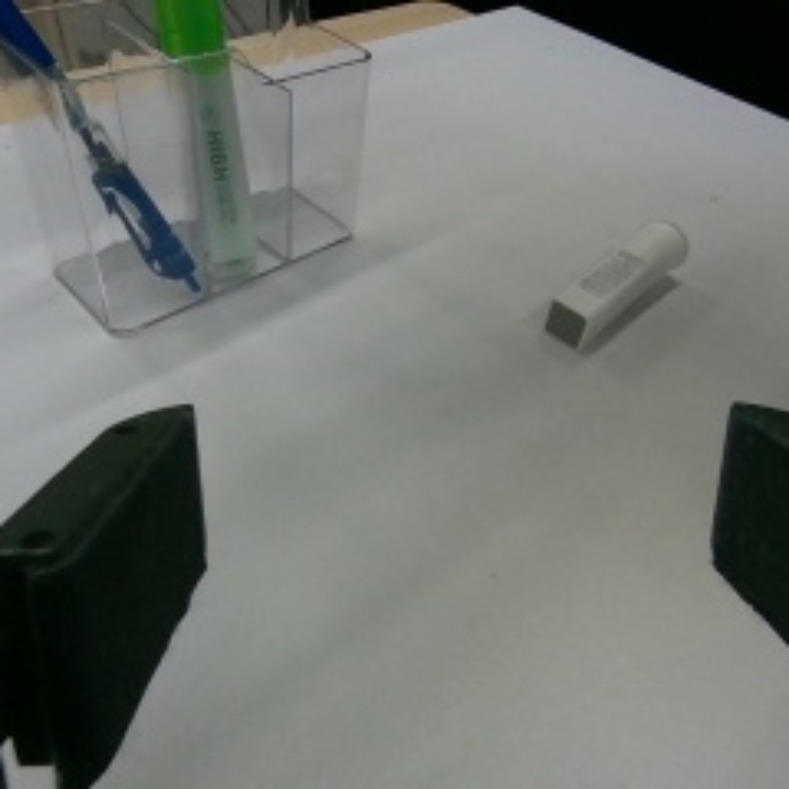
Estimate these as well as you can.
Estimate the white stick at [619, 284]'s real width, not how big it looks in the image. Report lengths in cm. 2.4cm
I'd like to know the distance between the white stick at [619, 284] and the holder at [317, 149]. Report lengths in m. 0.141m
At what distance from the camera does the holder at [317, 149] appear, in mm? 294mm
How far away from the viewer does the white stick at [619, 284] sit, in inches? 12.2in
